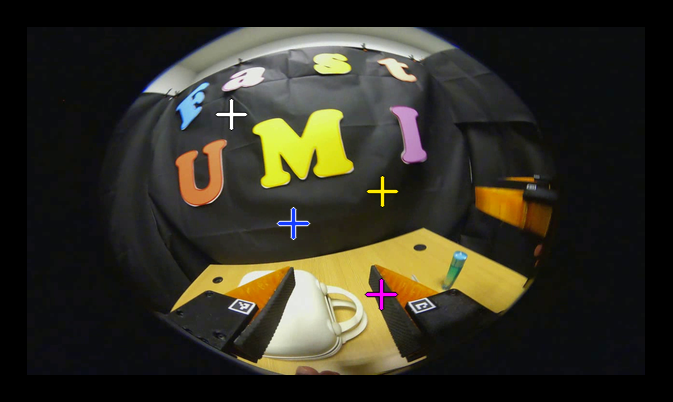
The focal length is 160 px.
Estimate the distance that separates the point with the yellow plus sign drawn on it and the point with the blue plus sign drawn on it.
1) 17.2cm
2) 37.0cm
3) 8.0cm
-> 2
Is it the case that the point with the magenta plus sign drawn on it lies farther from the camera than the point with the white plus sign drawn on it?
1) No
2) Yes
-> 1
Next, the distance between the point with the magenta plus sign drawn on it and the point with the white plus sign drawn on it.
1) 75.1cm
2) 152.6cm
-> 1
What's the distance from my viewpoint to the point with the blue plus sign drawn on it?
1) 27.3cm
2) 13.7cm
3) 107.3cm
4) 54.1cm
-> 4
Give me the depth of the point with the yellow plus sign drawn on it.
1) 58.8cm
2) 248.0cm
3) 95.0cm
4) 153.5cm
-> 1
